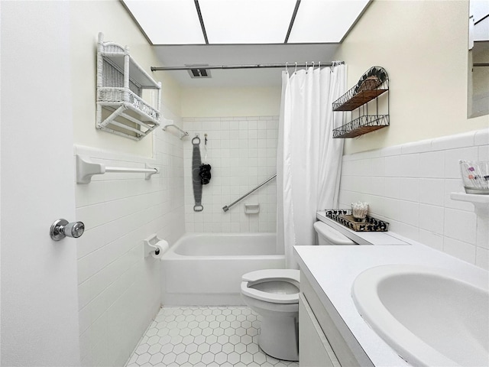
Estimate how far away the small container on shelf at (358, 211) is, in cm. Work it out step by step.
Endpoints: (360, 201), (360, 221)
True size ≈ 12.2 cm
Size in pixels = 221 - 201 = 20 px
Focal length ≈ 230 px
Distance = focal length · true size / size in pixels = 230 · 12.2 / 20 = 140.3 cm
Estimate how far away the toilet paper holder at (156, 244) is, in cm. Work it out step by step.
Endpoints: (143, 246), (169, 246)
True size ≈ 18.4 cm
Size in pixels = 169 - 143 = 26 px
Distance = focal length · true size / size in pixels = 230 · 18.4 / 26 = 162.8 cm
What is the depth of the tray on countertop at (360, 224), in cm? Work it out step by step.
Endpoints: (325, 213), (387, 230)
True size ≈ 37.1 cm
Size in pixels = √((387 - 325)² + (230 - 213)²) = 64 px
Distance = focal length · true size / size in pixels = 230 · 37.1 / 64 = 133.3 cm
